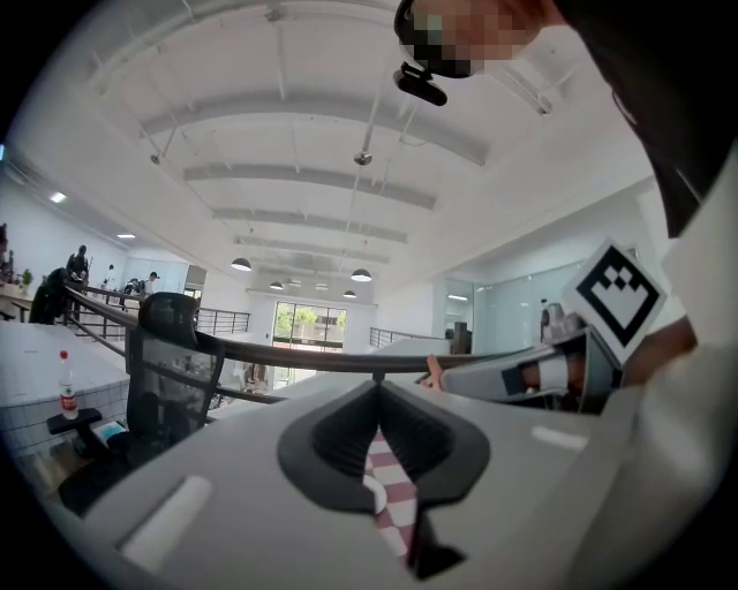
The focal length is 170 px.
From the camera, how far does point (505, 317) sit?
343.2 centimetres

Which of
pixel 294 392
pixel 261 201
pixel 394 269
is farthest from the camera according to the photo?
pixel 394 269

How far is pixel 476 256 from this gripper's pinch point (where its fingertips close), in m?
2.787

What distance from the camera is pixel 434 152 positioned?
7.014 feet

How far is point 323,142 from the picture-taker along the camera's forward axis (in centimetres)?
211.3

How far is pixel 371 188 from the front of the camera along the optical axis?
3023mm

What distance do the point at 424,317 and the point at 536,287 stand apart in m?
2.485

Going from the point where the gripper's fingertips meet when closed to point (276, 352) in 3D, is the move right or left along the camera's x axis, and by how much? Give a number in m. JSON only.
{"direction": "left", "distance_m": 0.410}

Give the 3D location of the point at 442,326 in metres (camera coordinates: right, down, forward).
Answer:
(1.485, 0.704, 3.624)

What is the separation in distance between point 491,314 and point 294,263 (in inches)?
240.47

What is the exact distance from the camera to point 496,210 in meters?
1.938

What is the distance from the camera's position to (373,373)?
28.66 inches

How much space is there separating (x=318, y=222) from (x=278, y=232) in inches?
51.69

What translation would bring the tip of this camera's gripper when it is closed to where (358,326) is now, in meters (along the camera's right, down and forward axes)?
(-0.549, 1.039, 5.697)

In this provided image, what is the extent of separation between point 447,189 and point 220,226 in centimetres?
566.8

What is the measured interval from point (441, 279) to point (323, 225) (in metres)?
3.125

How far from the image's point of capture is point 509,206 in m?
1.732

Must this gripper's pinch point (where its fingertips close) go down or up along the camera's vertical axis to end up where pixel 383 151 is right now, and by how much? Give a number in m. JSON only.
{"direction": "up", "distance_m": 2.286}

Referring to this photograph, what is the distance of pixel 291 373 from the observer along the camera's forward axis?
5312 millimetres

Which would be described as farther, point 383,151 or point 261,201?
point 261,201

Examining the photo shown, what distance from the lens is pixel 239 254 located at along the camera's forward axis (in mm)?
4795

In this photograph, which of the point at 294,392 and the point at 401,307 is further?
the point at 401,307

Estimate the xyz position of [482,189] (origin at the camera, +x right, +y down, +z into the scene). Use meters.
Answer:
(1.641, -1.594, 2.153)

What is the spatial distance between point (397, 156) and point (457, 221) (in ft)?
4.913

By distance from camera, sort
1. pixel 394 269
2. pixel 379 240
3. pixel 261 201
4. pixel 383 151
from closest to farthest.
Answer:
pixel 383 151
pixel 261 201
pixel 379 240
pixel 394 269

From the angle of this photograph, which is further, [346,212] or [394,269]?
[394,269]

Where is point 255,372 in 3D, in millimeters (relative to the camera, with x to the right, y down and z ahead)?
(-4342, 2875, 5347)
